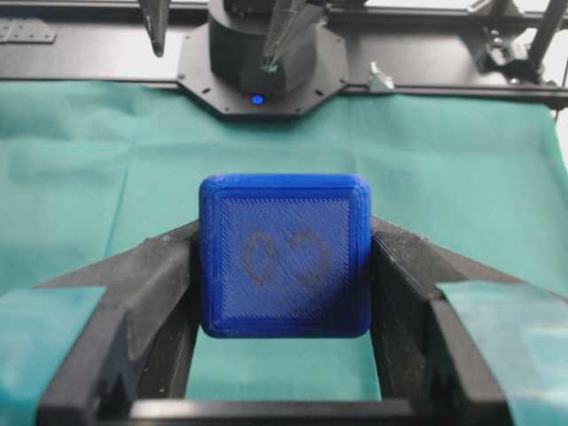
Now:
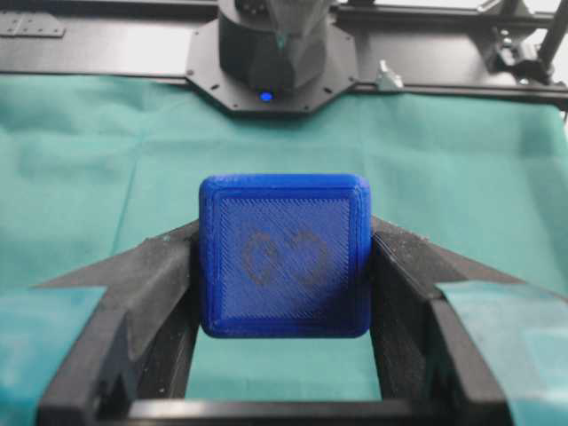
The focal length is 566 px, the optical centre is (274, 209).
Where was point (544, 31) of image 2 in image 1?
[534, 30]
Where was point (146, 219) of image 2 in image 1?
[139, 224]
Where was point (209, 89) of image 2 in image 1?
[201, 93]
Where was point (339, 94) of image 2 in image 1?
[330, 96]
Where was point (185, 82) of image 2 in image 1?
[177, 86]
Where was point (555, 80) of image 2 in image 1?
[545, 79]
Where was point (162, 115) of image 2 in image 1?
[154, 120]
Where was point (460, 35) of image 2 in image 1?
[450, 36]
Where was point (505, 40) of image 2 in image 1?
[495, 40]
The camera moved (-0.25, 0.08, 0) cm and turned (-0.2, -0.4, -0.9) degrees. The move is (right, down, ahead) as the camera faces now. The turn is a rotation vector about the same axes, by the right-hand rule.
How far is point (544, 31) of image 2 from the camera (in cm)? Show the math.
Same point in image 1: (534, 30)
Lens distortion: small
Without the rotation = (534, 30) rotated by (0.2, 0.4, 0.9) degrees = (542, 31)
Disparity in x = 542 − 544 = -2 px, too small to triangulate
Depth by eye ≈ 77.4 cm
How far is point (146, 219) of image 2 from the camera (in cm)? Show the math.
Same point in image 1: (139, 224)
Lens distortion: small
Without the rotation = (139, 224) rotated by (0.2, 0.4, 0.9) degrees = (143, 220)
Disparity in x = 143 − 146 = -3 px, too small to triangulate
Depth by eye ≈ 54.4 cm
